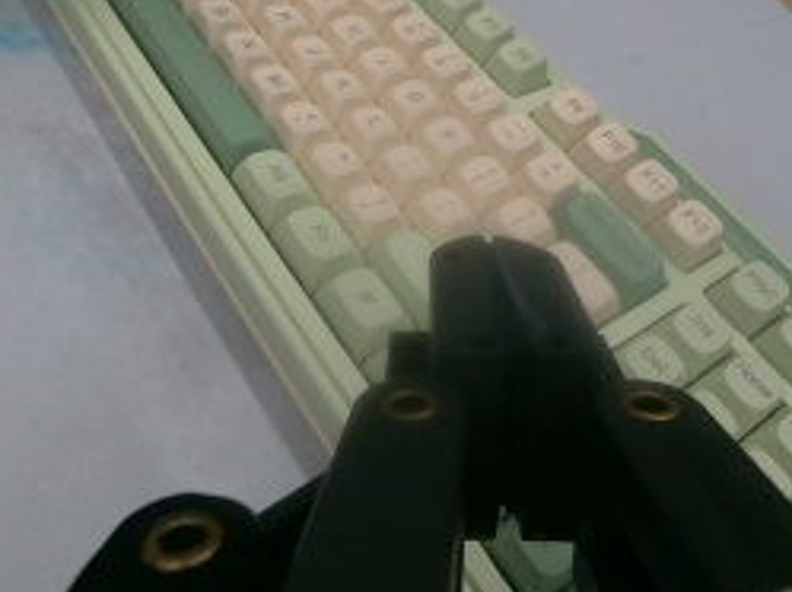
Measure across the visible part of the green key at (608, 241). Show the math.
True size ≈ 3.5 cm
Opposite edges: (574, 202), (651, 291)
Apparent size = √((651 − 574)² + (291 − 202)²) = 118 px
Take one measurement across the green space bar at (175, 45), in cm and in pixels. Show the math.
True size ≈ 1.8 cm
Opposite edges: (152, 62), (196, 30)
Apparent size = √((196 − 152)² + (62 − 30)²) = 54 px
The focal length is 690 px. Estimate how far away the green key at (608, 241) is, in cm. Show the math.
Depth = focal length × true size / apparent size = 690 × 3.5 / 118 = 20.5 cm
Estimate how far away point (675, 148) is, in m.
0.302
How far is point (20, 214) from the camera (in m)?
0.199
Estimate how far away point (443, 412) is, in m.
0.072
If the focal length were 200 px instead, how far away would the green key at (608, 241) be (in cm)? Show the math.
Depth = focal length × true size / apparent size = 200 × 3.5 / 118 = 5.9 cm
